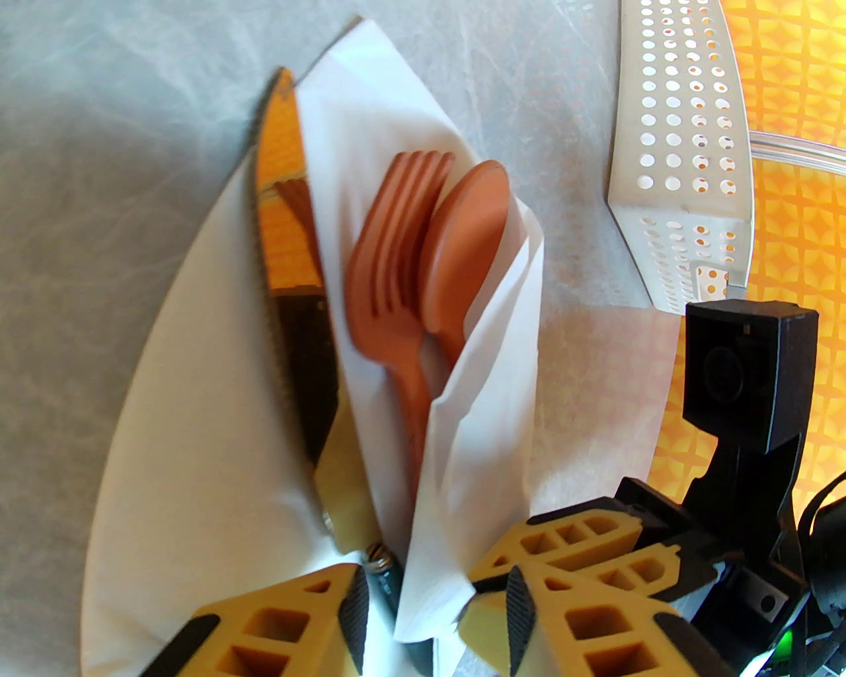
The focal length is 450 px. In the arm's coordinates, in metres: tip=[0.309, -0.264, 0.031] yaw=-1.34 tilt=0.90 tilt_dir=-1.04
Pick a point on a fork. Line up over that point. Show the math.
Fork: pixel (383, 313)
Going straight down, the gripper lands at: (353, 533)
Error right in the picture ≈ 0.011 m
Error up in the picture ≈ 0.052 m
Picture right, in the arm's axes = (cos(yaw), sin(yaw)) = (cos(-1.34), sin(-1.34)) = (0.229, -0.973)
Picture up, in the arm's axes = (-sin(yaw), cos(yaw)) = (0.973, 0.229)
Move = error right × picture right + error up × picture up = 0.011 × (0.229, -0.973) + 0.052 × (0.973, 0.229) = (0.053, 0.001) m
Target = tip + move = (0.309, -0.264) + (0.053, 0.001) = (0.362, -0.263) m
Distance to move = √(0.053² + 0.001²) = 0.053 m
Already lined up (within 0.02 m)? 0.053 ≥ 0.02, so no
